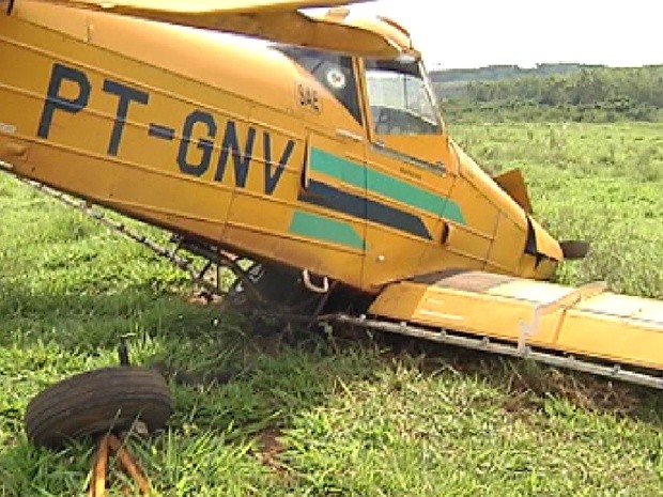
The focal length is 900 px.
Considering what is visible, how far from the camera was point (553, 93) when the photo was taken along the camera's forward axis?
237 feet

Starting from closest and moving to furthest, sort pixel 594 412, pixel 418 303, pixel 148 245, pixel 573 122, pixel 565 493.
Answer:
1. pixel 565 493
2. pixel 594 412
3. pixel 418 303
4. pixel 148 245
5. pixel 573 122

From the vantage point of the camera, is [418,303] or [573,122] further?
[573,122]

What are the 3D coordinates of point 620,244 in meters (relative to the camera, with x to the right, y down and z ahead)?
(3.15, -0.05, 9.77)

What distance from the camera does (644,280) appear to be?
7.67 m

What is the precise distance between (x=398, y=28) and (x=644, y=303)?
2622 millimetres

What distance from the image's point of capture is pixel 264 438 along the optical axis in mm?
4742

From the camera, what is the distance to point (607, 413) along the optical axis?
16.6ft

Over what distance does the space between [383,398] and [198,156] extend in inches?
68.9

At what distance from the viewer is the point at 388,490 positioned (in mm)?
4082

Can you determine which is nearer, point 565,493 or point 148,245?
point 565,493

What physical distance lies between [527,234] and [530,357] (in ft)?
8.52

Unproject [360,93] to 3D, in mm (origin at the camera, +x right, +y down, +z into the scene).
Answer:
(195, -1030, 5969)

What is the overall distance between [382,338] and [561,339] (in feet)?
4.54

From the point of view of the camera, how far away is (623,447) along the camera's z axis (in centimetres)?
468

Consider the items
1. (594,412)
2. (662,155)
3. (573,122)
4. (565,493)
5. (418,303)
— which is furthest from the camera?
(573,122)

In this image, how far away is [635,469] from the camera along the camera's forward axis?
4.42 m

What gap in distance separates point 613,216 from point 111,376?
11439mm

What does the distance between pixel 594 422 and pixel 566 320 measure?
2.38ft

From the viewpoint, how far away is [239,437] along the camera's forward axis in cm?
470

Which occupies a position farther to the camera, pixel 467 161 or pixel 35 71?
pixel 467 161

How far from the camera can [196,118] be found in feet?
16.5

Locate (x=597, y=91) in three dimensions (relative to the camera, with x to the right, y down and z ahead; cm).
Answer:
(2089, -1236, 7062)
